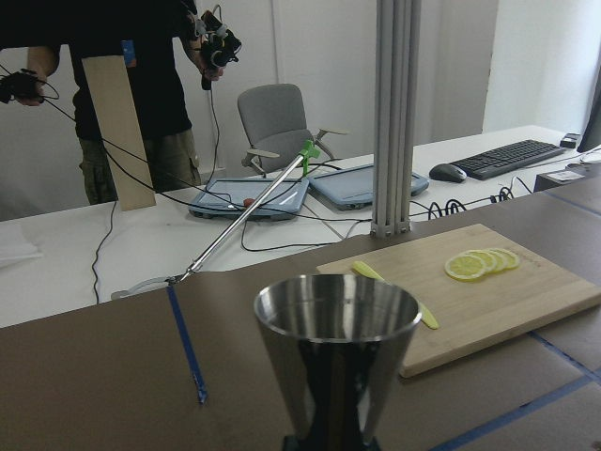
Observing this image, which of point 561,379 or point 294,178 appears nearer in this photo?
point 561,379

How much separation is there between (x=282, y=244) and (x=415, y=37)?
20.58 inches

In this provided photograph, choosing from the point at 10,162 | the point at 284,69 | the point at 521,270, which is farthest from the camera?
the point at 284,69

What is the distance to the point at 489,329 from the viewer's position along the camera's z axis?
53.2 cm

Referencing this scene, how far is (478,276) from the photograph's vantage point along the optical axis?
2.042 ft

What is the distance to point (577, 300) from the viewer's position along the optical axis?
576 mm

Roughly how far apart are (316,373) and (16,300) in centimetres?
86.8

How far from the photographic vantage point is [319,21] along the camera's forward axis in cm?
257.2

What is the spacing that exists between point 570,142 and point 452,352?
1393mm

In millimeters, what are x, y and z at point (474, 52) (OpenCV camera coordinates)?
(971, -983, 2438)

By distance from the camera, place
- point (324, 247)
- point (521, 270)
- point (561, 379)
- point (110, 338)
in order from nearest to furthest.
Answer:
point (561, 379) < point (110, 338) < point (521, 270) < point (324, 247)

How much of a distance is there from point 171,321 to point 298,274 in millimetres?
203

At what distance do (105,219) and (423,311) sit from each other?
2.992 ft

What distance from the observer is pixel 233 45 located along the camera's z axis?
47.11 inches

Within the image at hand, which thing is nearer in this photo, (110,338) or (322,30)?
(110,338)

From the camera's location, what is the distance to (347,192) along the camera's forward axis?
1.187 metres

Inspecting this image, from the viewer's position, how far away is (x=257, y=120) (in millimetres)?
2222

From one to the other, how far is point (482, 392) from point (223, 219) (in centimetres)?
79.0

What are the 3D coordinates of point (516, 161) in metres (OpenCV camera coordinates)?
(0.694, -0.215, 1.402)

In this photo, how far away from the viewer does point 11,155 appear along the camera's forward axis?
84.58 inches

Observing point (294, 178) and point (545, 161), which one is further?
point (545, 161)

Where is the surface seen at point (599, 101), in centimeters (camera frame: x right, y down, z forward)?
(70.9, -29.9, 103.1)

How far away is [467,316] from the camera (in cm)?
55.7
